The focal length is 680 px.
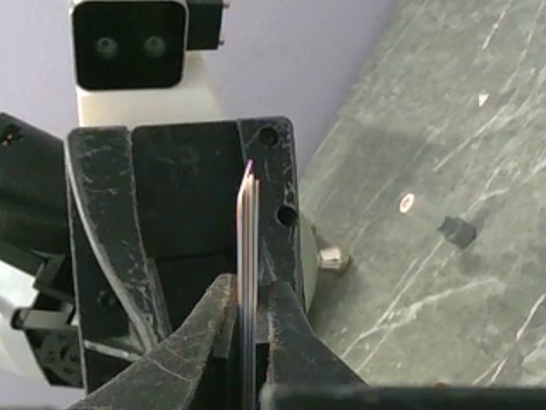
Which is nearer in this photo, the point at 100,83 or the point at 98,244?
the point at 98,244

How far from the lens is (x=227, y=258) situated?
0.840 feet

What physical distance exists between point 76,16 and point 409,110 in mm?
467

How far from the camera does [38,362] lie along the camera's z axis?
37.1 centimetres

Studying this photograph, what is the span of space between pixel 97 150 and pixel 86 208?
0.022 meters

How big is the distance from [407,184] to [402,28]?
27.3 centimetres

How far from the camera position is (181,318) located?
0.835 feet

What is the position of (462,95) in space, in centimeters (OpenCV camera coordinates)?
(16.4, -9.5, 58.0)

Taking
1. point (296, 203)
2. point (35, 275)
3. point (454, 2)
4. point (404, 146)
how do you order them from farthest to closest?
point (454, 2) → point (404, 146) → point (35, 275) → point (296, 203)

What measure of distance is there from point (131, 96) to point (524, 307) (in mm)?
255

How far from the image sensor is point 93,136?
240 mm

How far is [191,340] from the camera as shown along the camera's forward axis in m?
0.104

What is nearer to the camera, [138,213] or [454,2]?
[138,213]

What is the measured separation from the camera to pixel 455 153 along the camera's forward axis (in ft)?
1.778

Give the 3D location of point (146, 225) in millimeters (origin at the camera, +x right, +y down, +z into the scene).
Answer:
(-47, 8, 251)

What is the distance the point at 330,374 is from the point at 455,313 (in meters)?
0.377

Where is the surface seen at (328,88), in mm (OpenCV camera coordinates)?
(72, -152, 878)

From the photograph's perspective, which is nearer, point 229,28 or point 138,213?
point 138,213

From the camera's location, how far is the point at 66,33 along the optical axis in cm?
79.3

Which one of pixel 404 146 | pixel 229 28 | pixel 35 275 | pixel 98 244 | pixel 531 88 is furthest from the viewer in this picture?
pixel 229 28

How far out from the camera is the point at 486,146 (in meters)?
0.507

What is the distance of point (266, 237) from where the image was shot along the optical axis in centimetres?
23.6

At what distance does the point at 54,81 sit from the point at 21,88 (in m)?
0.038
